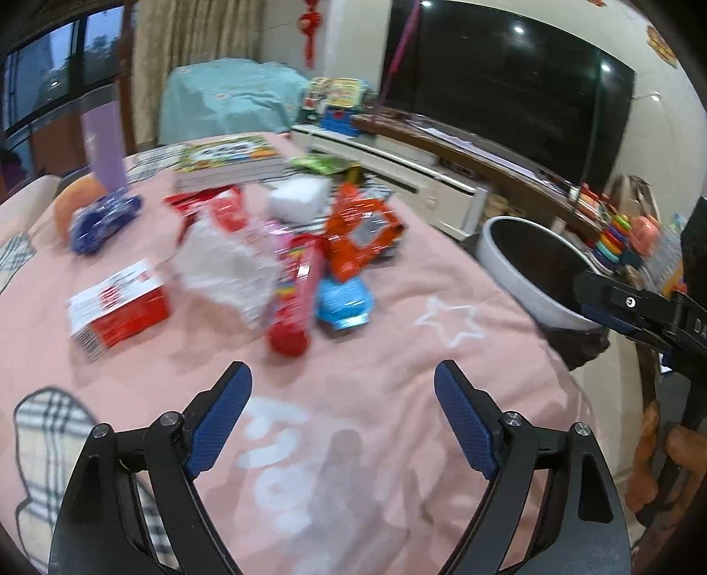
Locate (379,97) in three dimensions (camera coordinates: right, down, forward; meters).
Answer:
(0.194, -0.945, 1.080)

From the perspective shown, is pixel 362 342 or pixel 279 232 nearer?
pixel 362 342

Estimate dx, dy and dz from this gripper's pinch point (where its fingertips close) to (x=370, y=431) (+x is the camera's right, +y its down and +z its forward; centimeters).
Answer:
(1.7, 4.4, 0.8)

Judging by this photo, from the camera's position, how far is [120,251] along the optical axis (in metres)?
0.224

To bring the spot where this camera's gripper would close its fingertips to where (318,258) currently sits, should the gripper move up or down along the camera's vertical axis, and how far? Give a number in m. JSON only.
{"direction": "up", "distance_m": 0.058}

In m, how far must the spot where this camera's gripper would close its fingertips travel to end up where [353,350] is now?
0.049

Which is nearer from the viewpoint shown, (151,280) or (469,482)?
(469,482)

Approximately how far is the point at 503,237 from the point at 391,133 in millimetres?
991

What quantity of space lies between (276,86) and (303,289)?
172.7cm

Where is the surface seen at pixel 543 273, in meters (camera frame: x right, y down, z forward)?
(0.316, -0.027, 0.337)

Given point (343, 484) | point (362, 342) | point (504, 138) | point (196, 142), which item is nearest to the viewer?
point (343, 484)

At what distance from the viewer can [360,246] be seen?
208 millimetres

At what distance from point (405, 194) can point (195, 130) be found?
1.323m

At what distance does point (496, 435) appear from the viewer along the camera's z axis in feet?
0.204

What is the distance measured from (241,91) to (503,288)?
5.798 ft

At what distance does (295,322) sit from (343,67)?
1.915m

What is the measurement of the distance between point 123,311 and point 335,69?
195.0 cm

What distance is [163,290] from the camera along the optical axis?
0.167 m

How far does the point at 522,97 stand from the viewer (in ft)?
2.379

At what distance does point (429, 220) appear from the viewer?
1163 mm

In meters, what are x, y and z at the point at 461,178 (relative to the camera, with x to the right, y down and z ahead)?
(0.525, -0.490, 1.031)

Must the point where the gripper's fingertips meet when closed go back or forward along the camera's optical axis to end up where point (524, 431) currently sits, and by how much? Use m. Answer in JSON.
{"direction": "back", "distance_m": 0.070}

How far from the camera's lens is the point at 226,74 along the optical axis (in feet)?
4.269

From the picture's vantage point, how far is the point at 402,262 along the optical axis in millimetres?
252

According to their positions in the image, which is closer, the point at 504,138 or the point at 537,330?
the point at 537,330

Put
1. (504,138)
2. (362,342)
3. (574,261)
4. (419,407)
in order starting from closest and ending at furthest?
(419,407)
(362,342)
(574,261)
(504,138)

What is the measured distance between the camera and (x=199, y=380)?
0.147 meters
